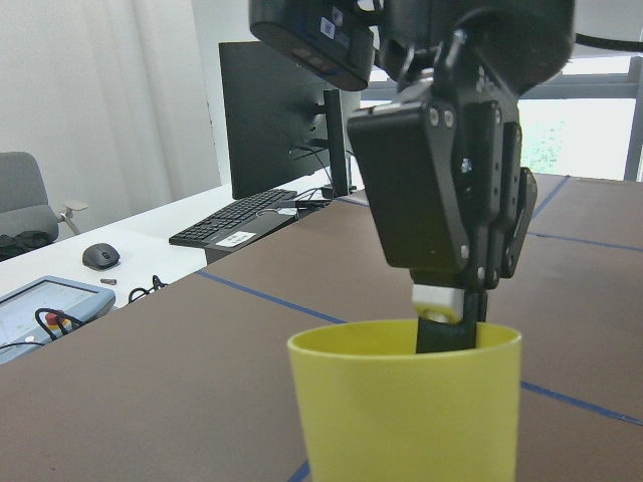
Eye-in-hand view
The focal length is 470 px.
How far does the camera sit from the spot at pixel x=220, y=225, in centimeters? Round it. 121 cm
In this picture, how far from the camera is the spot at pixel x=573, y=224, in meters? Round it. 0.83 m
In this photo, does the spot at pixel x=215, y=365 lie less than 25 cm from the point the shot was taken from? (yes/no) No
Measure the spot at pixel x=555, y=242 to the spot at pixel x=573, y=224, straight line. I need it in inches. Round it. 4 in
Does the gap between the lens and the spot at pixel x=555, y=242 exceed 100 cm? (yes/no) No
